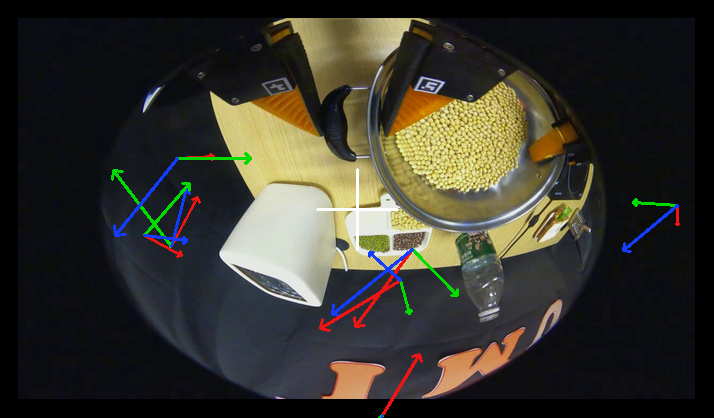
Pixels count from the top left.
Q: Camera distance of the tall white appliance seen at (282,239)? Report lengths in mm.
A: 174
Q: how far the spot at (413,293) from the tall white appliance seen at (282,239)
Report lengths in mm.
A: 465
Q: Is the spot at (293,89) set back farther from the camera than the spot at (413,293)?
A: no
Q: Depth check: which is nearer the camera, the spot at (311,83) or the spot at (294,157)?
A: spot at (311,83)
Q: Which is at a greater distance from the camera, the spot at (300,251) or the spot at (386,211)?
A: spot at (386,211)
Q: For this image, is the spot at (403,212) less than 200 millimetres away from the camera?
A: no
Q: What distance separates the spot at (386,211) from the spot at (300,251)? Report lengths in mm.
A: 149
